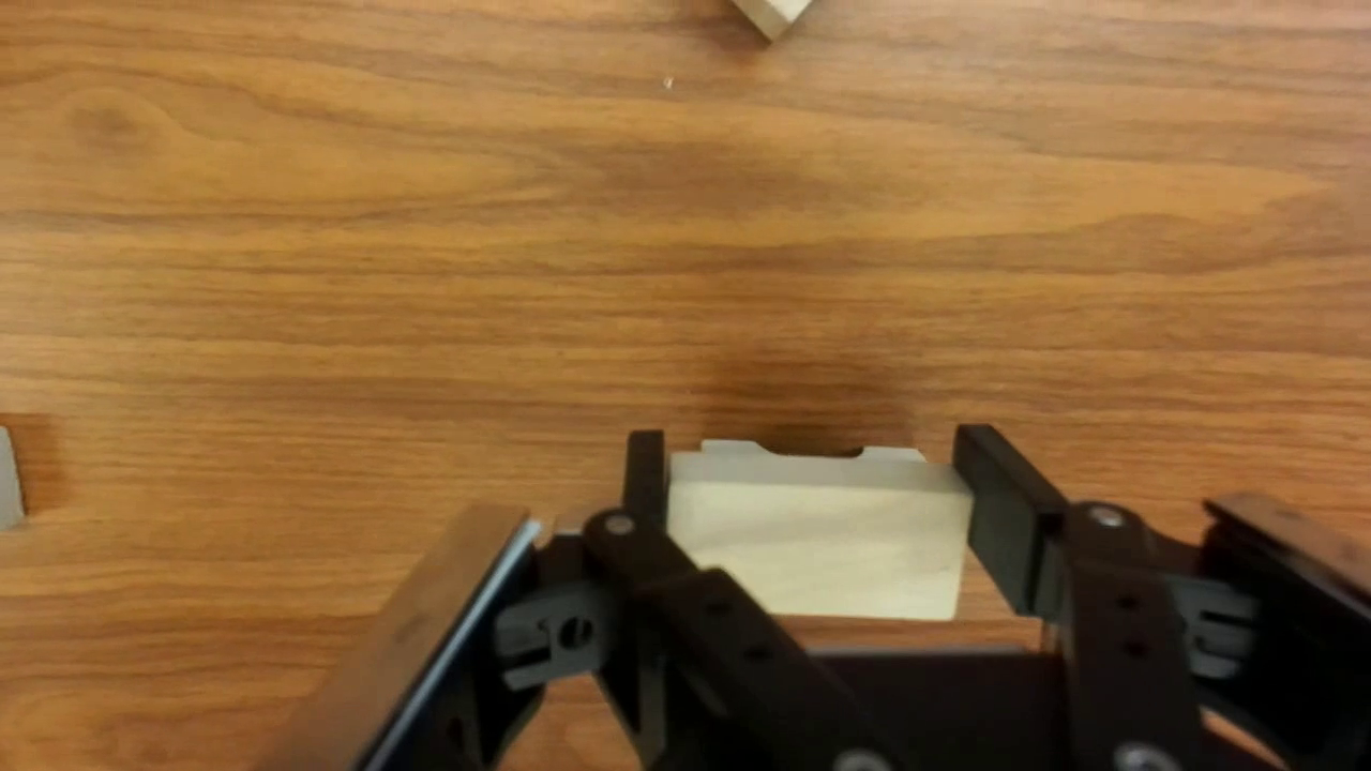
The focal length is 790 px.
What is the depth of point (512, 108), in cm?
20.5
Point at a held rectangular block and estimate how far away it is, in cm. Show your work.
Pixel: (845, 547)
Edges: (815, 614), (822, 456)
Size in pixels = sqrt((822 - 815)^2 + (614 - 456)^2) = 158 px
True size: about 3.4 cm
Depth = focal length * true size / size in pixels = 790 * 3.4 / 158 = 17.0 cm
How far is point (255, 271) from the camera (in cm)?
21.7
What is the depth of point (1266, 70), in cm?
20.1
